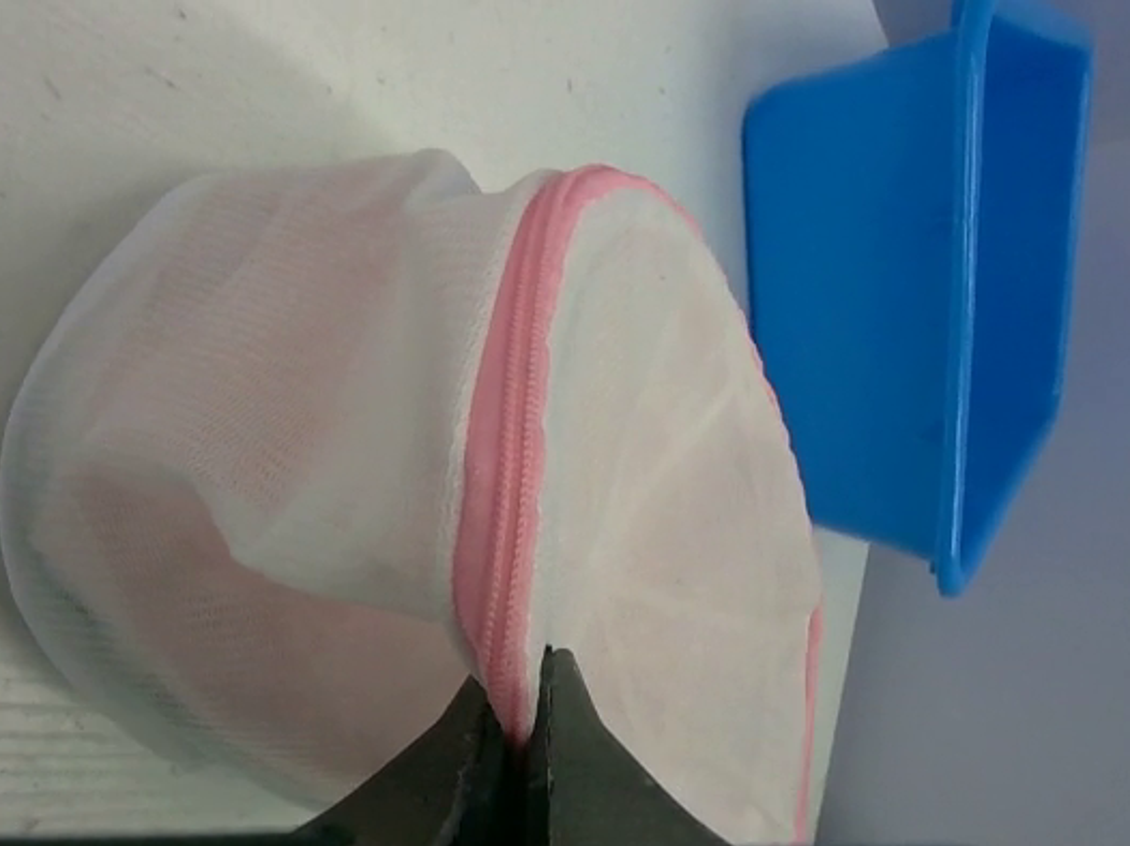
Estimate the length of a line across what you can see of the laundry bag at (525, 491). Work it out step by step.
Real size ≈ 19.7 cm
Endpoints: (5, 445), (807, 517)
Size in pixels = √((807 − 5)² + (517 − 445)²) = 805 px
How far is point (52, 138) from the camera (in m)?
0.186
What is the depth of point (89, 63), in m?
0.190
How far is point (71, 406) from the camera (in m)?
0.182
